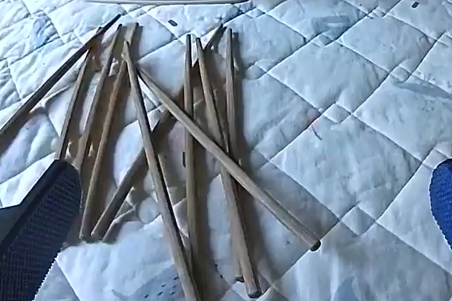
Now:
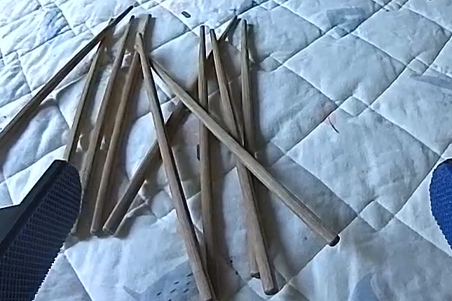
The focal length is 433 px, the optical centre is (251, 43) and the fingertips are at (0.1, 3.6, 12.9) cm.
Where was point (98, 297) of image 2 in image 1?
[87, 300]
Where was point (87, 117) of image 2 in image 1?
[75, 125]
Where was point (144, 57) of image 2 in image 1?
[131, 65]
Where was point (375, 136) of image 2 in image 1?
[358, 143]
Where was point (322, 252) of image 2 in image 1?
[305, 256]
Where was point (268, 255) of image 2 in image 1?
[251, 260]
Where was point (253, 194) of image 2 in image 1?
[237, 199]
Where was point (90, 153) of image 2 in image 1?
[79, 160]
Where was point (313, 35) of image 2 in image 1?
[298, 43]
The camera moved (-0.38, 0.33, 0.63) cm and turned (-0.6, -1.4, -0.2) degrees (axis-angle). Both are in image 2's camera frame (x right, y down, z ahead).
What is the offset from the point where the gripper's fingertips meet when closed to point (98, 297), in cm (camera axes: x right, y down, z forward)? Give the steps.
Same point in image 1: (87, 300)
Lens distortion: too large to triangulate
Depth by eye: about 18.6 cm
Right of the camera: about -7.9 cm
Down from the camera: about 13.1 cm
From the fingertips = (right, down, depth) - fingertips = (-7.9, 13.1, 18.6) - (0.1, 3.6, 12.9) = (-8.0, 9.5, 5.7) cm
Would the fingertips close on that exact spot? no
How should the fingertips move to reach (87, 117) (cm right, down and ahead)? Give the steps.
Same point in image 1: (75, 125)
Lens distortion: too large to triangulate
Depth by eye: about 30.0 cm
Right of the camera: about -12.1 cm
Down from the camera: about 5.4 cm
From the fingertips = (right, down, depth) - fingertips = (-12.1, 5.4, 30.0) - (0.1, 3.6, 12.9) = (-12.2, 1.8, 17.1) cm
Would the fingertips close on that exact spot? no
